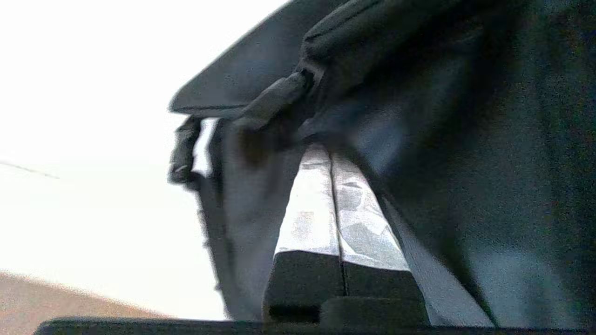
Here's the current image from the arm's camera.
Straight-line distance, the surface at <111, 134> to the surface at <111, 272>: 0.160 m.
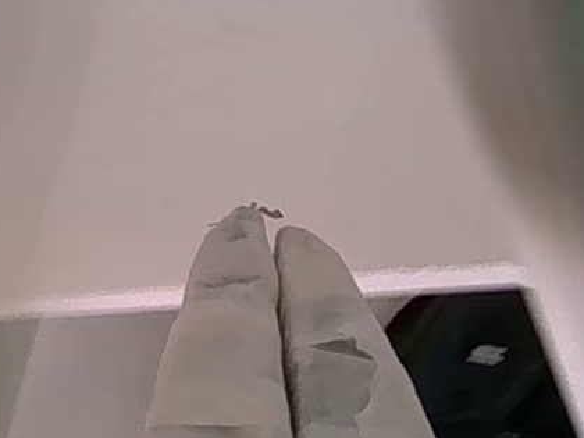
Straight-line distance, the surface at <36, 395> to the surface at <349, 47>: 0.699 m.
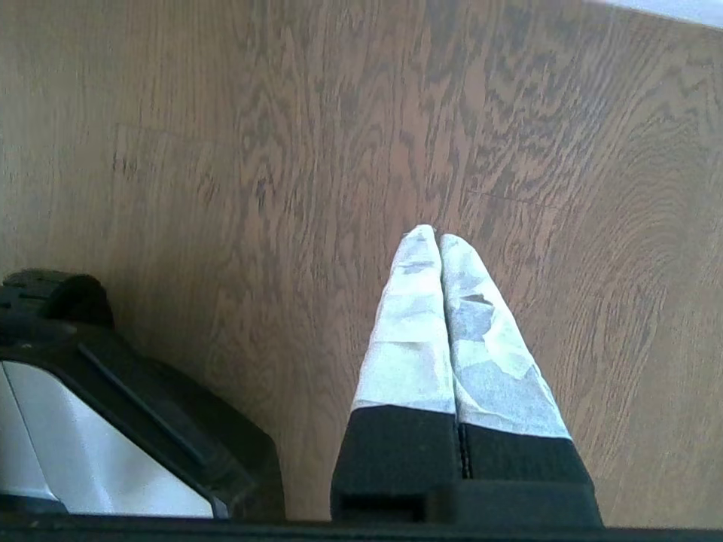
Straight-line distance, the surface at <515, 110> to the surface at <117, 323>: 0.520 m.
